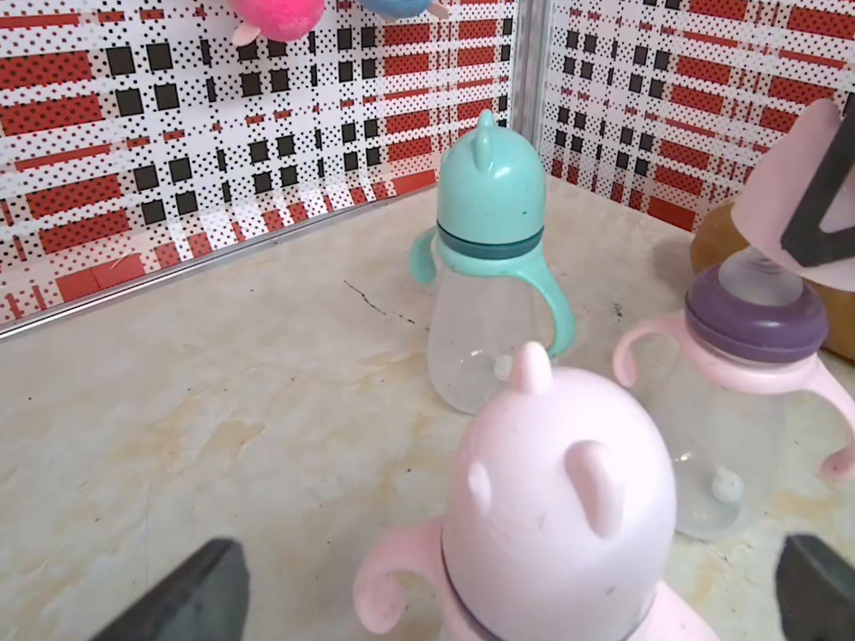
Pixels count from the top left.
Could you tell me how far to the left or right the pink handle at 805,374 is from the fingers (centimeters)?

14.6 centimeters right or so.

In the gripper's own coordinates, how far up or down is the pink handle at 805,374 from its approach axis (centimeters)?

It's 8.7 centimeters down.

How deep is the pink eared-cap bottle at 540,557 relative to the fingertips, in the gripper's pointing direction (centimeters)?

Around 2.8 centimeters forward.

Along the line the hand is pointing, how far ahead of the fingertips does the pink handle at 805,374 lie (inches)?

6.2 inches or so.

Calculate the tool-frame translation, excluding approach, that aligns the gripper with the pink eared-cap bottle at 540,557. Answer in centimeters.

Shift 0.8 centimeters right and 3.6 centimeters down.

